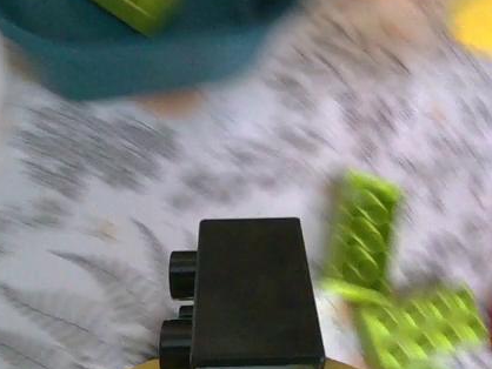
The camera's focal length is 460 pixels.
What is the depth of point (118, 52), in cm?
19.3
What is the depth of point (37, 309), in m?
0.220
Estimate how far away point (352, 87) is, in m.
0.293
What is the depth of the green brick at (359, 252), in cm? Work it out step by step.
Actual size ≈ 6.8 cm
Edges: (353, 300), (371, 177)
Apparent size = √((371 − 353)² + (300 − 177)²) = 124 px
Depth = focal length × actual size ÷ apparent size = 460 × 6.8 ÷ 124 = 25.2 cm
